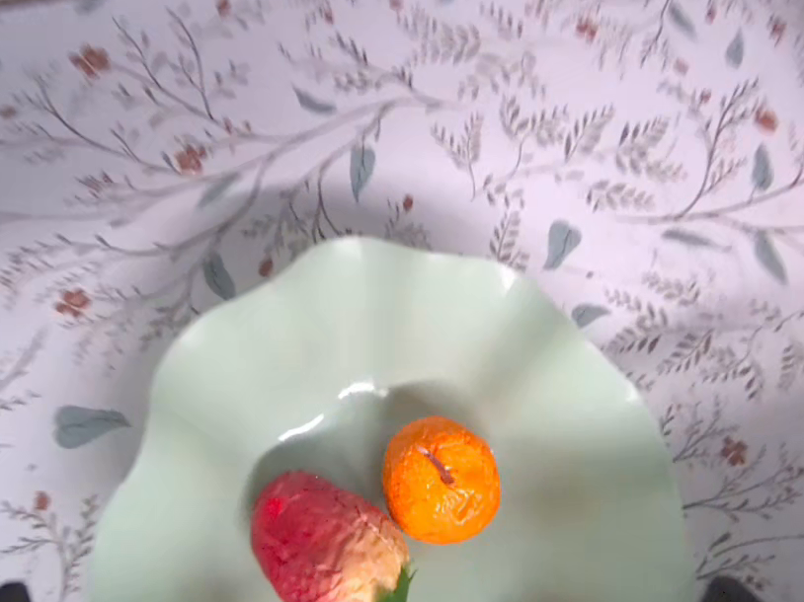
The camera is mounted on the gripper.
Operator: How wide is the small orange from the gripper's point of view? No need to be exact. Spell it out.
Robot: two inches
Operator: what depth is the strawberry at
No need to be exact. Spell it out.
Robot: ten inches
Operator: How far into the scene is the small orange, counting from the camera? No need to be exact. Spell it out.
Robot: eleven inches
